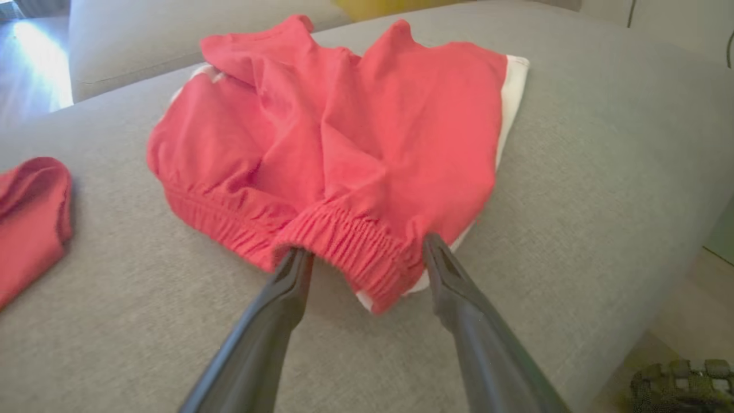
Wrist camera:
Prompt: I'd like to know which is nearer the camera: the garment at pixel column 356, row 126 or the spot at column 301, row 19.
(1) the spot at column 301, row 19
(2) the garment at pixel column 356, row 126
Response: 2

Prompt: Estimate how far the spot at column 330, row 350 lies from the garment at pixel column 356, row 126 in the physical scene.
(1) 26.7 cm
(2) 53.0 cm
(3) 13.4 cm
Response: 3

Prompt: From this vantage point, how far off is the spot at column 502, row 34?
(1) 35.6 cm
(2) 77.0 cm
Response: 1

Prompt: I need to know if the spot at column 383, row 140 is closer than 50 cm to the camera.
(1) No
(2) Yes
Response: 2

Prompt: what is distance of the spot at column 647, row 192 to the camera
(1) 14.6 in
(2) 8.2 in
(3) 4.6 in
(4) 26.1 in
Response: 2

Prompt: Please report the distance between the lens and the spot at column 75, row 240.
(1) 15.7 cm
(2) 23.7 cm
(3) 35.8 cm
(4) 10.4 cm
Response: 1

